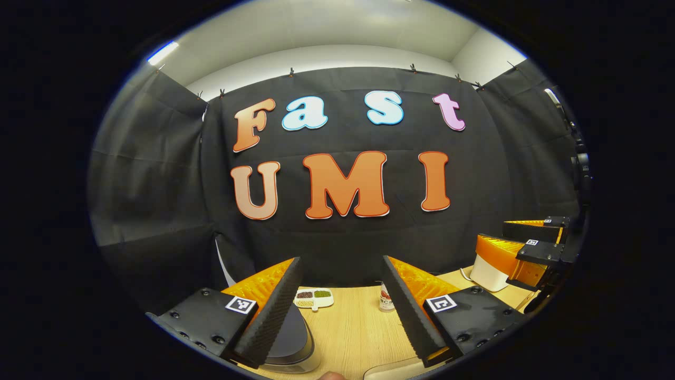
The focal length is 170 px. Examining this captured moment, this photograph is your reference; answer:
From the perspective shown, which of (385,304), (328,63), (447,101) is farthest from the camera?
(328,63)

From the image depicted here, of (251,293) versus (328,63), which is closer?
(251,293)

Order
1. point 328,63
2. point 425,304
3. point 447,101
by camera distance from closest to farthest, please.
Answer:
point 425,304 < point 447,101 < point 328,63

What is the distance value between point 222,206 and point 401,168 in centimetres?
101.5

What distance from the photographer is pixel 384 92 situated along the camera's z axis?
0.730 m

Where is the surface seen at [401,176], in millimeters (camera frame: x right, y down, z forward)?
(274, -74, 687)

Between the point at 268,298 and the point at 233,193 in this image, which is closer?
the point at 268,298

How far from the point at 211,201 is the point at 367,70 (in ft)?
4.299

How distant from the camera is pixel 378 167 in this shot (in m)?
0.698

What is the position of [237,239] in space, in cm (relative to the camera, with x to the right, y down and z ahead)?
(-61.9, 33.7, 86.7)

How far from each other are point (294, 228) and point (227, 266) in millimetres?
654

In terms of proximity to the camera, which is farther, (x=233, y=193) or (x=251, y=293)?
(x=233, y=193)

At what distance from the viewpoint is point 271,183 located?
30.86 inches

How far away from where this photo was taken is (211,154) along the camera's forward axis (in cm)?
83.5

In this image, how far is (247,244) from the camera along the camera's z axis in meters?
0.869

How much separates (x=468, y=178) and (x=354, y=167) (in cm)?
58.0

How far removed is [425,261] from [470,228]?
315 millimetres

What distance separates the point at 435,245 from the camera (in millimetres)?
659

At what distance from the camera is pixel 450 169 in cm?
66.6

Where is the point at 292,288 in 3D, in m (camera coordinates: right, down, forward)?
(-0.036, 0.087, 0.109)

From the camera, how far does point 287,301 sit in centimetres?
9.1

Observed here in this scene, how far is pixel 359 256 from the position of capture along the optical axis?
2.322 feet

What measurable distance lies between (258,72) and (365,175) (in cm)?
119.1
